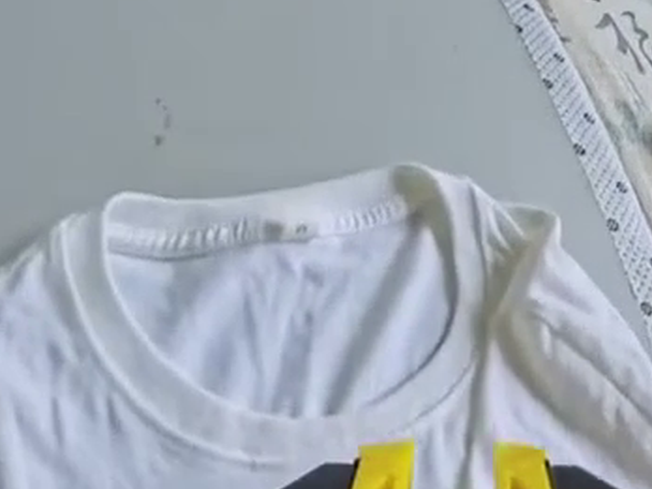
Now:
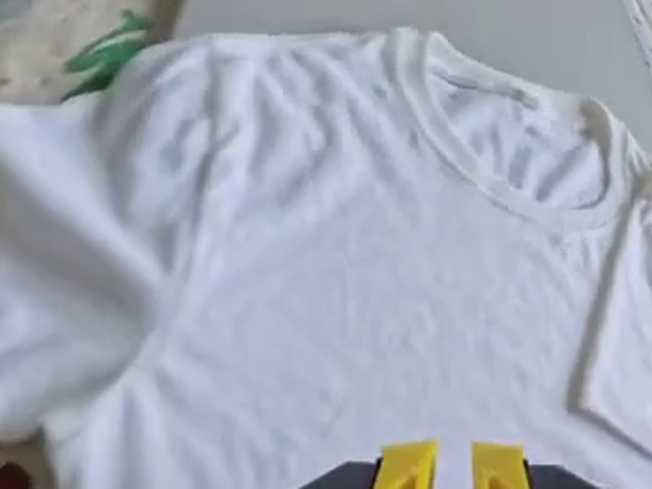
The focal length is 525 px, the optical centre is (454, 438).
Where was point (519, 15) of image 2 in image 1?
[284, 50]
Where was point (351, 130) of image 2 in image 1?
[25, 454]
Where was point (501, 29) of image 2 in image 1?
[249, 94]
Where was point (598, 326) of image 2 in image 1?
out of view
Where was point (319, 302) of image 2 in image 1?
out of view
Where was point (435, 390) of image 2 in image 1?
out of view
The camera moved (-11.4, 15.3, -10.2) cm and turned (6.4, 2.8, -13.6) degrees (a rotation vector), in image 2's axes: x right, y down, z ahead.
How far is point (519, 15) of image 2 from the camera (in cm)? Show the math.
Match in image 1: (284, 50)
Lens distortion: too large to triangulate
Estimated depth ≈ 36.4 cm
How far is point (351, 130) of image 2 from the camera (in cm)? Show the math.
Match in image 1: (25, 454)
Lens distortion: too large to triangulate
Estimated depth ≈ 25.5 cm
